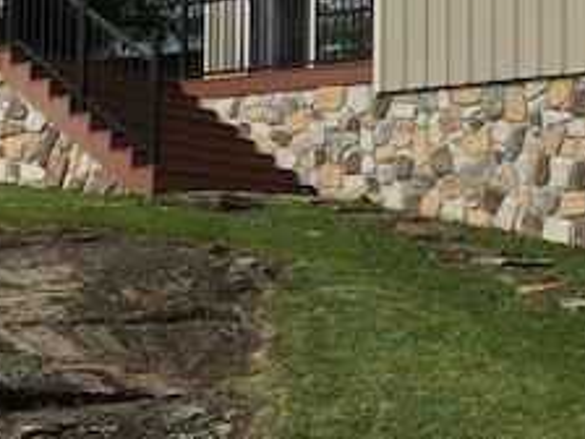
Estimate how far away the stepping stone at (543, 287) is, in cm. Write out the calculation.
Edges: (516, 288), (565, 284)
True size: about 29.1 cm
Apparent size = sqrt((565 - 516)^2 + (288 - 284)^2) = 49 px
Focal length: about 1570 px
Depth = focal length * true size / apparent size = 1570 * 29.1 / 49 = 932.4 cm
